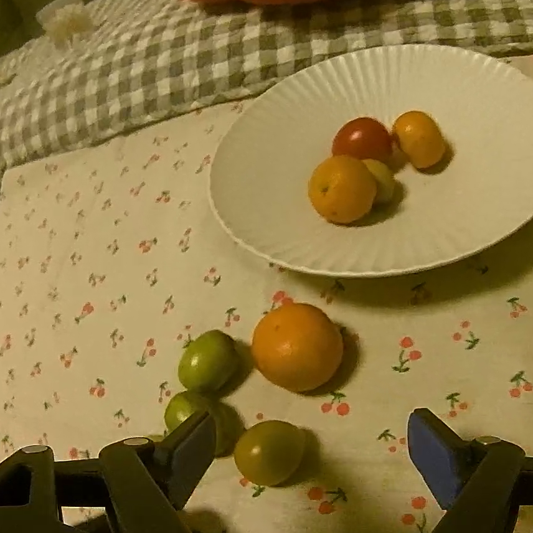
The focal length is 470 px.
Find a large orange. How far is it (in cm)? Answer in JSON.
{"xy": [296, 348], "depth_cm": 20.3}
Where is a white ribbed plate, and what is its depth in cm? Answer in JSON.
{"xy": [504, 131], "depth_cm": 24.6}
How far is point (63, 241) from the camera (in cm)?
35.6
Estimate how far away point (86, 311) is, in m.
0.300
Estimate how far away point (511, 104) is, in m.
0.247
